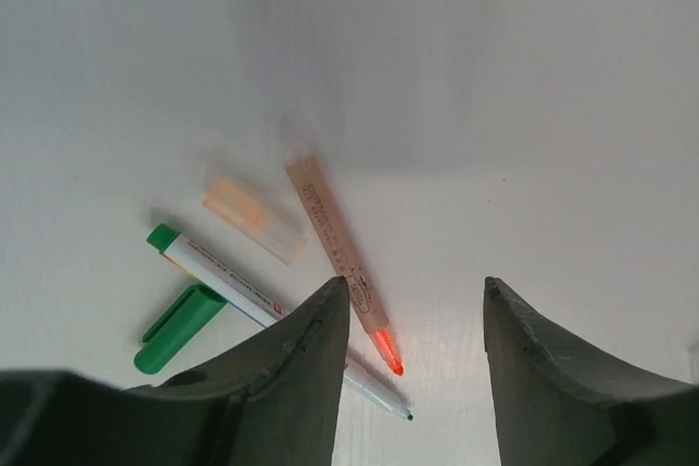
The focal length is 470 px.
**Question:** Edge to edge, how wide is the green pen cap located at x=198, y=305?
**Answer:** 15 mm.

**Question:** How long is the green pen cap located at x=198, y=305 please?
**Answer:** 42 mm.

